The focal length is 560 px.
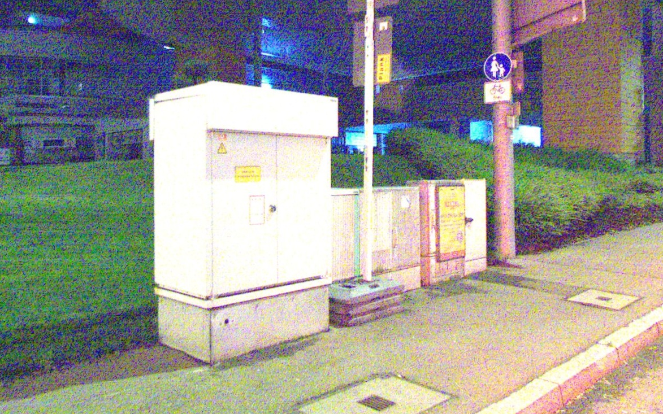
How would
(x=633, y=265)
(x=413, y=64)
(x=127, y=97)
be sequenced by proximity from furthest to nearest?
(x=413, y=64) > (x=127, y=97) > (x=633, y=265)

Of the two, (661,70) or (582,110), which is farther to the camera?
(661,70)

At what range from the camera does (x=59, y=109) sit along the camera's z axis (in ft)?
152

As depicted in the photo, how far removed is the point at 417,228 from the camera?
6488 mm

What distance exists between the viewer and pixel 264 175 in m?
4.21

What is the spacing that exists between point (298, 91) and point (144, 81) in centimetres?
5126

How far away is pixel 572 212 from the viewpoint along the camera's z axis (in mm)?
10816

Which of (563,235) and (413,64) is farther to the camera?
(413,64)

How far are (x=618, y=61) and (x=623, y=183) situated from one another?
11315mm

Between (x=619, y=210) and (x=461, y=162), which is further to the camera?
(x=619, y=210)

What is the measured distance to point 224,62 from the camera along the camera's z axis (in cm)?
4419

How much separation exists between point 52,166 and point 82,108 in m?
39.0

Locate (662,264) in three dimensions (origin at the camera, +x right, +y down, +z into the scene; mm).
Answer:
(4442, 728, 8218)

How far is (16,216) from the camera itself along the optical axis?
6638 millimetres

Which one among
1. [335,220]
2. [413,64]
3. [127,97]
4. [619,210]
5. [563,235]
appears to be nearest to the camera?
[335,220]

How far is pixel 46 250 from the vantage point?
570 centimetres

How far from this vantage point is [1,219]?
6.35 meters

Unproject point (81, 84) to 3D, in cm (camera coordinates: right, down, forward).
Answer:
(-2693, -1262, 5723)

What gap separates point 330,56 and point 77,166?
40161mm

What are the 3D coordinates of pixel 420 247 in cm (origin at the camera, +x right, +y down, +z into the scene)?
(98, 42, 652)

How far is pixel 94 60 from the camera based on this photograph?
47.8m

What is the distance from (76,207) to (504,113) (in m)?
49.1

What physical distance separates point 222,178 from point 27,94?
49.1 m
